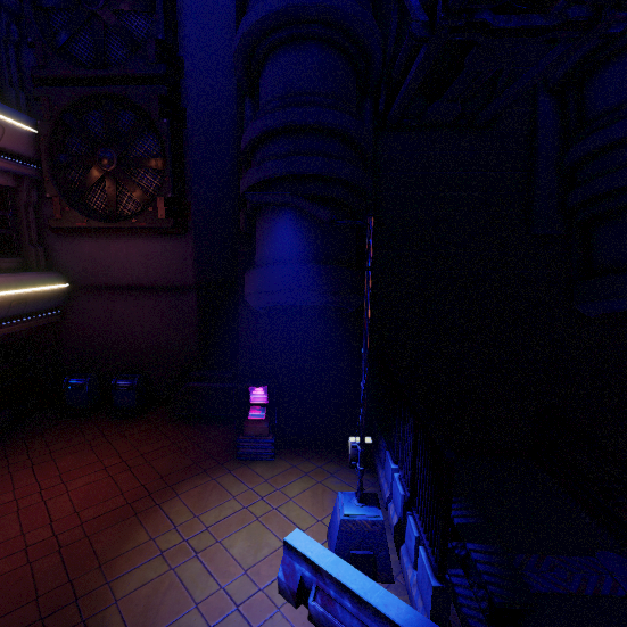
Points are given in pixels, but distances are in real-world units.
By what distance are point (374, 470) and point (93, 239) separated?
11384 millimetres

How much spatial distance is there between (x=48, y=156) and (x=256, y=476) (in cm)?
1121

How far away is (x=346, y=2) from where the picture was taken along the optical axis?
704 centimetres

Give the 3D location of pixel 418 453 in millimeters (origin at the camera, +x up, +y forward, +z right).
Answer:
(-2281, 5932, 1685)

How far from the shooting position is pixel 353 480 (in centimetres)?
855

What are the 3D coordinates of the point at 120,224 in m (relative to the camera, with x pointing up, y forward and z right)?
(2.72, 11.05, -5.98)

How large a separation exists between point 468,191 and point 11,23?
14121mm

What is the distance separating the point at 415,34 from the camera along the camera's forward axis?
5.45 meters

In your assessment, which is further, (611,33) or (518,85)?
(518,85)

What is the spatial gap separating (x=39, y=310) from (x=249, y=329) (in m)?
7.13

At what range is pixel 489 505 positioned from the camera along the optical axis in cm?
797

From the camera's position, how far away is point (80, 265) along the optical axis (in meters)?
12.2

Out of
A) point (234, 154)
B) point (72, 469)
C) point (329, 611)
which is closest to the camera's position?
point (329, 611)

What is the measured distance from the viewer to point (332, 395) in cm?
1005

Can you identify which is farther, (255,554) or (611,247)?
(611,247)

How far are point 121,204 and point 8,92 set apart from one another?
452 cm

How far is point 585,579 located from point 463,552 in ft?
6.14

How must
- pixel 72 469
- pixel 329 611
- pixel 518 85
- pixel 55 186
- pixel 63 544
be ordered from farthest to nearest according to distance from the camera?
pixel 55 186 → pixel 72 469 → pixel 518 85 → pixel 63 544 → pixel 329 611

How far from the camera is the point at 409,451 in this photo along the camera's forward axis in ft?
21.4

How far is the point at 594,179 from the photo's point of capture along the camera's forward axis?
305 inches

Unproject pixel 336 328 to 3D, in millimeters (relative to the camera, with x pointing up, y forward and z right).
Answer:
(-416, 9904, 594)

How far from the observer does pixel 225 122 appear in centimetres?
1249
